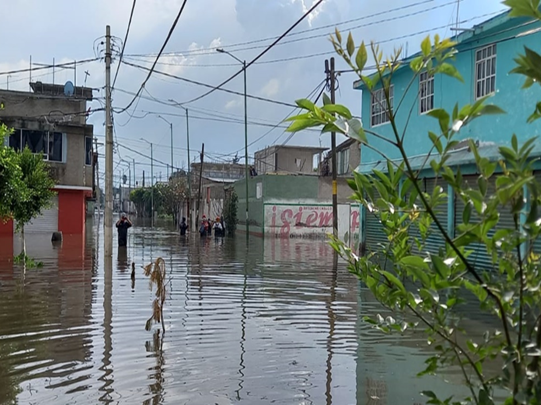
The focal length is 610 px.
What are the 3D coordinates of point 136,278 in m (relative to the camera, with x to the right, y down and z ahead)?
(-3.65, 2.06, 16.65)

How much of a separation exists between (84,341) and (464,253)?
26.0ft

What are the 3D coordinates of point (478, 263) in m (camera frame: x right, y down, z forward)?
(1.04, 0.31, 3.04)

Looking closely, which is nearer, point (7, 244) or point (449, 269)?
point (449, 269)

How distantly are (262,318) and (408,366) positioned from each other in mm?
3651

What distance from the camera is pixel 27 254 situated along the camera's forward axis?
2270 cm

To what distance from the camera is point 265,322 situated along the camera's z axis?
10.7 m

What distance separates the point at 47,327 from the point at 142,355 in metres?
2.55

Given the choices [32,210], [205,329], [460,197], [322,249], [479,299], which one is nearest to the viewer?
[460,197]

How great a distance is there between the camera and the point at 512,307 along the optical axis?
221 cm

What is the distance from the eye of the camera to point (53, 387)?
269 inches

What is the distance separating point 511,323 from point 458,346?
0.22m

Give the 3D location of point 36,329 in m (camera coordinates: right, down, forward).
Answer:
(-3.73, 2.03, 9.80)

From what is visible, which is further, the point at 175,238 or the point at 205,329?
the point at 175,238

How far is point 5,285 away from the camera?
14.4 metres

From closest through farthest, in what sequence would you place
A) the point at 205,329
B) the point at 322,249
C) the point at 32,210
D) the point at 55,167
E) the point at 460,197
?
1. the point at 460,197
2. the point at 205,329
3. the point at 32,210
4. the point at 322,249
5. the point at 55,167

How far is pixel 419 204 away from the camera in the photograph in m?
2.74

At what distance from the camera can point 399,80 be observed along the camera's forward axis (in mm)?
20830

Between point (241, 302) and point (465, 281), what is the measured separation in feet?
35.8

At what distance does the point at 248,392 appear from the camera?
6.78 metres

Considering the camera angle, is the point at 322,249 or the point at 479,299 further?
the point at 322,249

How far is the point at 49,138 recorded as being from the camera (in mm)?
34386

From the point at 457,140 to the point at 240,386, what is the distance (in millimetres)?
5623
